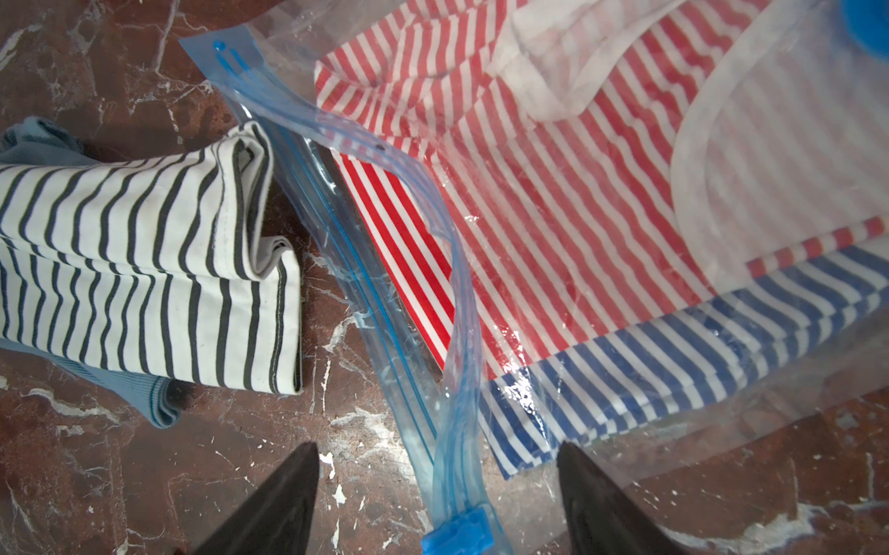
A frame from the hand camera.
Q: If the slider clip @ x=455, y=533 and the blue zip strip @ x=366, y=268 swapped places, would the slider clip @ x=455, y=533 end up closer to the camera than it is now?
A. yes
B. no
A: B. no
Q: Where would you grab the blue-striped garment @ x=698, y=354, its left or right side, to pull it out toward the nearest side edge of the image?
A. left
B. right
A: B. right
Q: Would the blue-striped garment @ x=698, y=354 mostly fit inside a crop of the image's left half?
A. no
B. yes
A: A. no
